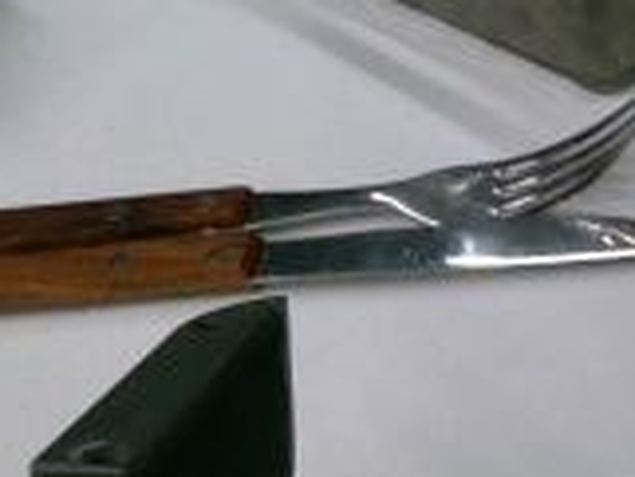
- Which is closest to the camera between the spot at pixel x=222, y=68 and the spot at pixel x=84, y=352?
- the spot at pixel x=84, y=352
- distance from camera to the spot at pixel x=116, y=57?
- around 321 mm
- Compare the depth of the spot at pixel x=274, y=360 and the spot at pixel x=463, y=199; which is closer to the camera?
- the spot at pixel x=274, y=360
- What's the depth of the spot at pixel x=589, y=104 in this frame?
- around 220 mm
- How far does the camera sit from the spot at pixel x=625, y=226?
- around 185 mm
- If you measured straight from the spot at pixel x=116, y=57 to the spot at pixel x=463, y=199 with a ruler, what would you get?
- around 160 mm
